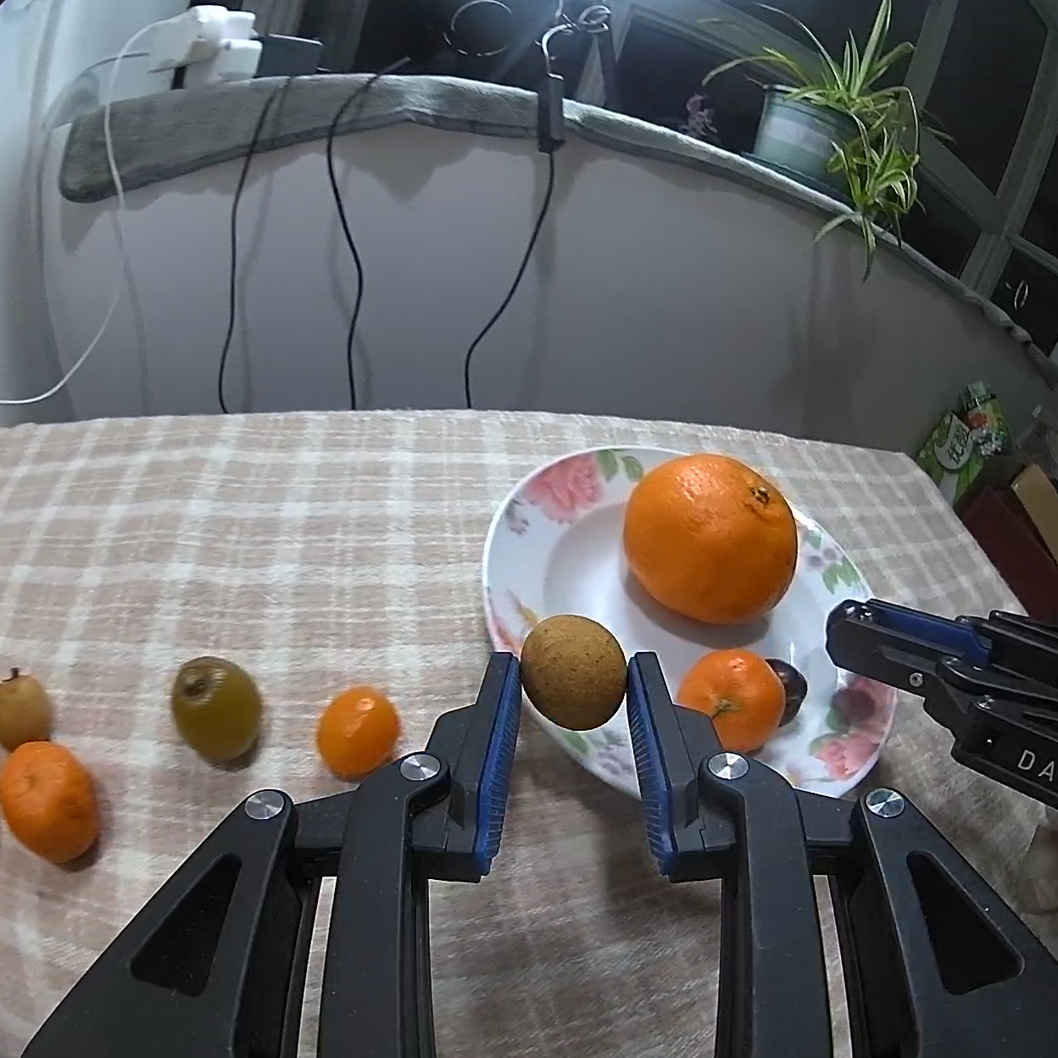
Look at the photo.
Query: Suppose you skip the large orange at (709, 534) except when it is nearer the camera than the potted plant at (840, 132). Do you skip the large orange at (709, 534)?
Result: No
Query: Suppose a tracker confused the two and placed the potted plant at (840, 132) at the small brown fruit at (572, 657)'s location. In the image, is its error toward the left or right?
Result: Left
Query: Sorting objects by depth in ascending order, with depth measured from the camera, which comes first, the small brown fruit at (572, 657) or the large orange at (709, 534)?
Result: The small brown fruit
Query: If this photo were flipped left-to-right, would the potted plant at (840, 132) appear to the left or right of the small brown fruit at (572, 657)?
Result: Left
